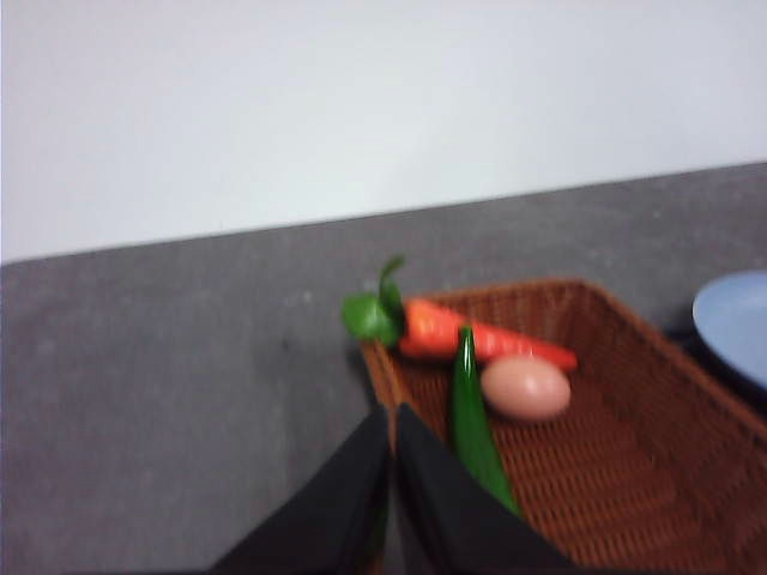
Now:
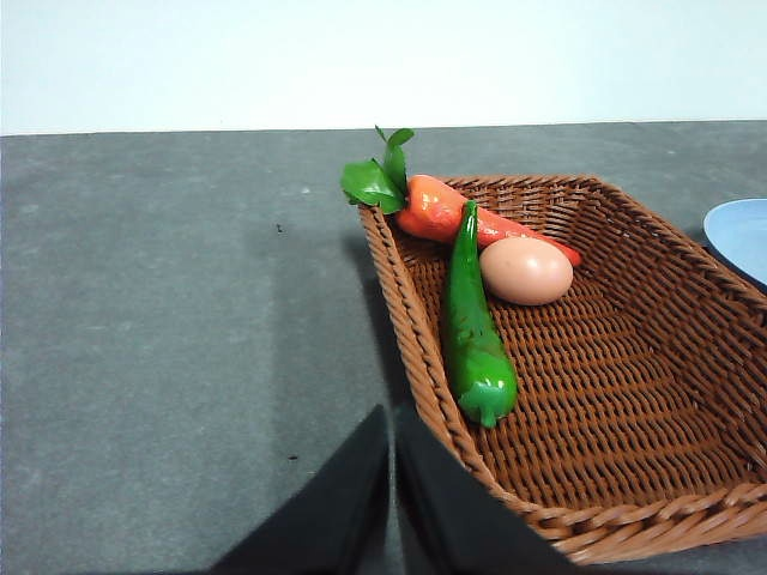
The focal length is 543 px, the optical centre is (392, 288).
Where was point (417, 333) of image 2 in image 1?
hidden
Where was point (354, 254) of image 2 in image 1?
[359, 368]
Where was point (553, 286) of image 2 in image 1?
[552, 405]
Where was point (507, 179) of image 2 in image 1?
[499, 289]
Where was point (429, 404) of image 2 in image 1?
out of view
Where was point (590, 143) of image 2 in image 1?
[577, 211]
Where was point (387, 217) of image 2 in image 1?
[387, 349]
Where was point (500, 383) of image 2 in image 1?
hidden
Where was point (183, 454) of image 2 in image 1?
out of view
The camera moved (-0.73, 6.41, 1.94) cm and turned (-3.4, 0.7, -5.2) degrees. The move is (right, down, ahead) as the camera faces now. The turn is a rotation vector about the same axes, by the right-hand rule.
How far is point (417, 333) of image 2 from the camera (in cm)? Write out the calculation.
In image 1: hidden, so can't triangulate
Depth by eye ≈ 24.6 cm
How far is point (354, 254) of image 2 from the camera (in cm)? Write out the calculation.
In image 1: (359, 368)
Lens distortion: small
Without the rotation = (359, 368) rotated by (3.4, -0.7, 5.2) degrees = (347, 332)
Shift in y = 332 - 254 = 78 px
Pixels from centre = 332 - 288 = 44 px
Depth = (focal length · move down - pixels from centre · move ahead) / shift = (543 · 6.41 - 44 · 1.94) / 78 = (3480.63 - 85.36) / 78 = 3395.27 / 78 = 43.5 cm
